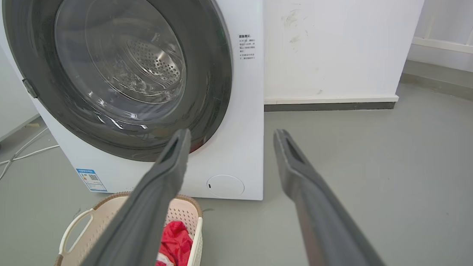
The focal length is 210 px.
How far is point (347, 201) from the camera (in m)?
0.670
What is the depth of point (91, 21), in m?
0.456
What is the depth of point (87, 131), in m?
0.546
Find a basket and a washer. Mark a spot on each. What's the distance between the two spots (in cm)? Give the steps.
Basket: pixel (184, 210), depth ≈ 57.7 cm
Washer: pixel (133, 45), depth ≈ 49.0 cm
Offset across the image ≈ 43.2 cm
Depth offset = 57.7 − 49.0 = 8.7 cm
Total distance = √(offset across the image² + depth offset²) = √(43.2² + 8.7²) = 44.1 cm
